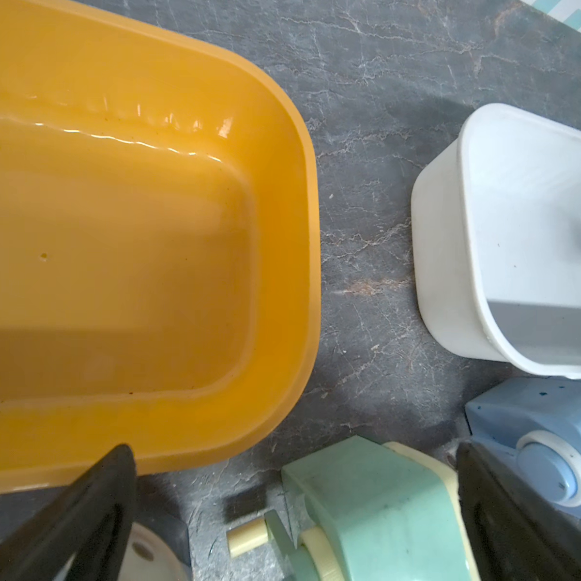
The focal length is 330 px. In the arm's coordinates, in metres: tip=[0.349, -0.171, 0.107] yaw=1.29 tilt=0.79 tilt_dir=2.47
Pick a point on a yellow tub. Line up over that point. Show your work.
Yellow tub: pixel (73, 233)
Spot straight below the gripper: (260, 442)
Gap right in the picture ≈ -0.087 m
Gap up in the picture ≈ 0.090 m
Picture right, in the arm's axes = (cos(yaw), sin(yaw)) = (cos(1.29), sin(1.29)) = (0.277, 0.961)
Picture up, in the arm's axes = (-sin(yaw), cos(yaw)) = (-0.961, 0.277)
Move = gap right × picture right + gap up × picture up = -0.087 × (0.277, 0.961) + 0.090 × (-0.961, 0.277) = (-0.111, -0.059) m
New position = tip + move = (0.349, -0.171) + (-0.111, -0.059) = (0.238, -0.230) m
Distance to move = √((-0.111)² + (-0.059)²) = 0.126 m
Lined up before moving (within 0.02 m)? 0.126 ≥ 0.02, so no
